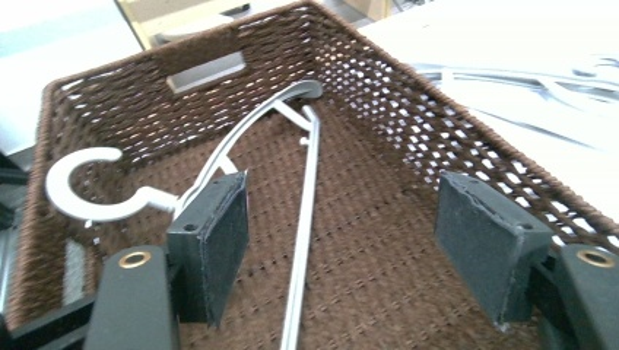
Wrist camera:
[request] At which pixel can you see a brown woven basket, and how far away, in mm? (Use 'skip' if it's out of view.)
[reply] 409,110, 241 millimeters
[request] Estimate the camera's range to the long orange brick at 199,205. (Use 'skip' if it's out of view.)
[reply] skip
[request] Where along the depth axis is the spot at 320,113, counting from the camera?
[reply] 377 millimeters.
